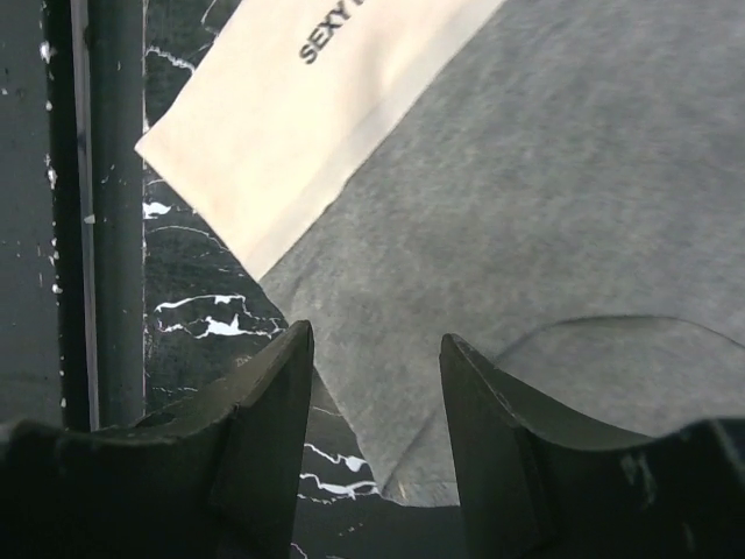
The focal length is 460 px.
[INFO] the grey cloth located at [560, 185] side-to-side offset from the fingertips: Right 65 mm.
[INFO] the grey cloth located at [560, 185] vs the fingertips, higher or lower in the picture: Higher.
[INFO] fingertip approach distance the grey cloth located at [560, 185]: 44 mm.
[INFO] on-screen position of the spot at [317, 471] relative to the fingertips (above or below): Below.
